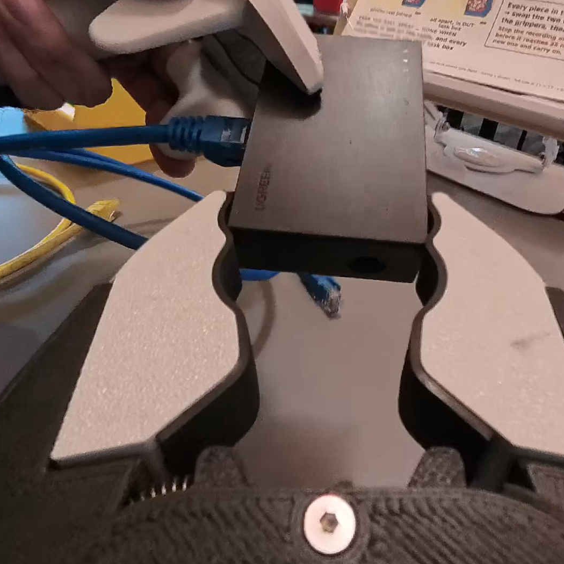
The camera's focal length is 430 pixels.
deeper object, the switch seen at (344, 154) vs point (389, 338): point (389, 338)
deeper object, point (398, 27) vs point (356, 231): point (398, 27)
deeper object, point (255, 441) vs the blue plug seen at (222, 137): point (255, 441)
